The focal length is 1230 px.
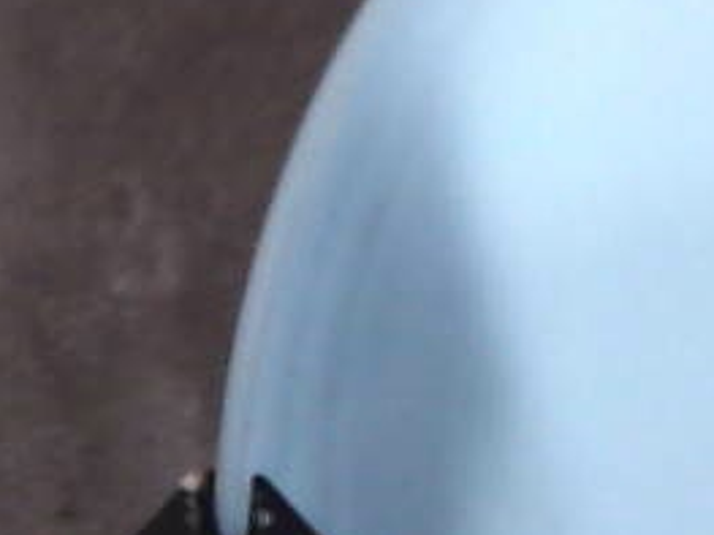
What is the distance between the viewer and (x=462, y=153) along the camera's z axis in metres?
0.159

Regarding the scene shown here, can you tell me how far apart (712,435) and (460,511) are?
0.042 metres

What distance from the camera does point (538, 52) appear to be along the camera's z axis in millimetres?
162

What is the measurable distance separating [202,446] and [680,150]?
0.312 ft

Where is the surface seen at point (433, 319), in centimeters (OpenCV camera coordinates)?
(1.0, 0.7, 16.1)

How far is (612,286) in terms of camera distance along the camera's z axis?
0.173 meters

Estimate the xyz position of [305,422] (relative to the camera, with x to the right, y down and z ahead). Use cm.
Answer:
(-0.6, 1.9, 15.1)

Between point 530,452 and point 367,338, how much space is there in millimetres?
30

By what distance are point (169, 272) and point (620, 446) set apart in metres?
0.088

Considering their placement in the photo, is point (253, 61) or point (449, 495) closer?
point (449, 495)

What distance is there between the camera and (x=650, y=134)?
0.172 meters

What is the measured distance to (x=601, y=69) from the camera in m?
0.167

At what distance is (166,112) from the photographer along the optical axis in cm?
23.1

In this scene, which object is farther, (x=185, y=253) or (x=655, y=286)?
(x=185, y=253)

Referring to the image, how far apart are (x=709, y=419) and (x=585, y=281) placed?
0.098ft

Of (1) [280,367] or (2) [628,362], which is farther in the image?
(2) [628,362]

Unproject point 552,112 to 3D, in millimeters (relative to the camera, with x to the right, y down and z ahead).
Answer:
(25, -20, 164)

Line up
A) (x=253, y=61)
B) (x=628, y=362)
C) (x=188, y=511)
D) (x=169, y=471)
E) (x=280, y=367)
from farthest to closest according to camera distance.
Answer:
(x=253, y=61)
(x=169, y=471)
(x=628, y=362)
(x=280, y=367)
(x=188, y=511)

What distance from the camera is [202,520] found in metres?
0.118

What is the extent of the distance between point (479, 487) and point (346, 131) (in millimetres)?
52

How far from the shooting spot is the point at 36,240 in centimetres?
22.3

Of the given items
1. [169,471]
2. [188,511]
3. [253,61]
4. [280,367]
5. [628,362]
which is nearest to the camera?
[188,511]

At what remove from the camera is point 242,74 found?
0.234m
